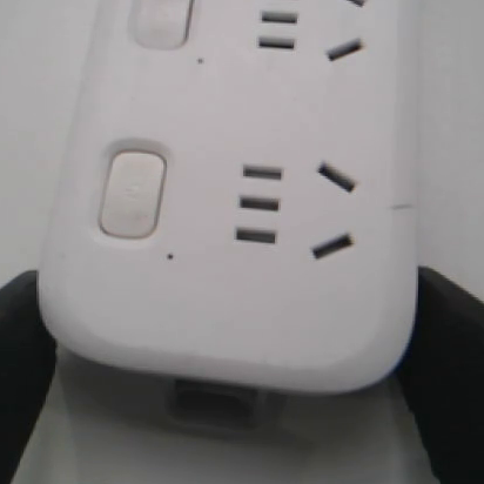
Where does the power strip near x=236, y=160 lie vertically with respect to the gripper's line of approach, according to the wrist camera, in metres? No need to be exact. 0.04 up
